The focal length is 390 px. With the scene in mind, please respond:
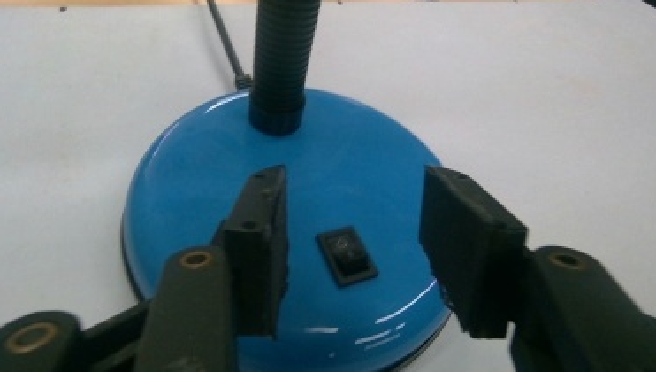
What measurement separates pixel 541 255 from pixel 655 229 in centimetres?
20.1

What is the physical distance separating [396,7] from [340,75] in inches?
5.01

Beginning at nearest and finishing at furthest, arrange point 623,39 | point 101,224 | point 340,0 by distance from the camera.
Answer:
point 101,224 → point 340,0 → point 623,39

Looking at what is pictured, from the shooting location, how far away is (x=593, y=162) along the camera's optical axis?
0.24 metres

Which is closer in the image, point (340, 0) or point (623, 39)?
point (340, 0)

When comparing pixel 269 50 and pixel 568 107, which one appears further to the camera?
pixel 568 107

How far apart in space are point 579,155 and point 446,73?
4.02 inches

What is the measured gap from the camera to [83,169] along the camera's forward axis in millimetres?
168

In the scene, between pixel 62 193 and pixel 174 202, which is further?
pixel 62 193

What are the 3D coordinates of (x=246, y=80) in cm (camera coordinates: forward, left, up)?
(21.1, 4.5, 5.8)

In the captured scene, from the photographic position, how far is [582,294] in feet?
0.20

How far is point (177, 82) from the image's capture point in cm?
21.9

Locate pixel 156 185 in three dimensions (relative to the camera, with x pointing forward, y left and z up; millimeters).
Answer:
(140, 64, 0)

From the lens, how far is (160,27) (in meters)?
0.25

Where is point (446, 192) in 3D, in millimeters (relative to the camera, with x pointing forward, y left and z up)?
(90, -27, -1)

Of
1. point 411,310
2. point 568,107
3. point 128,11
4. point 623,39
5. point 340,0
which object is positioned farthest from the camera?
point 623,39

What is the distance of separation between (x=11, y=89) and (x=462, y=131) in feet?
0.82

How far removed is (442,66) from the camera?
0.29 metres

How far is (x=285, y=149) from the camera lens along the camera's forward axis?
16.4cm

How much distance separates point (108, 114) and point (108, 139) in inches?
0.73

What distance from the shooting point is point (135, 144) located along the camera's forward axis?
7.20 inches

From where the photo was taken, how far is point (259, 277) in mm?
74

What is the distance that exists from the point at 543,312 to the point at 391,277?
72 millimetres
